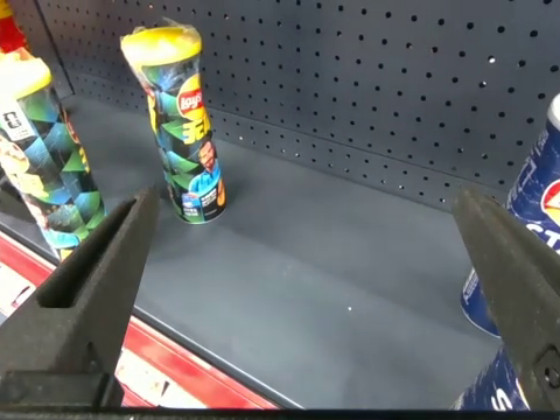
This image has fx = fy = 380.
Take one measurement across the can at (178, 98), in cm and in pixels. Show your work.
Actual size ≈ 21.1 cm
Endpoints: (156, 28), (216, 216)
Apparent size = sqrt((216 - 156)^2 + (216 - 28)^2) = 197 px
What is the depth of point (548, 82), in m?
0.326
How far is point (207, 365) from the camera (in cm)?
32.4
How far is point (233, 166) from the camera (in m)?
0.539
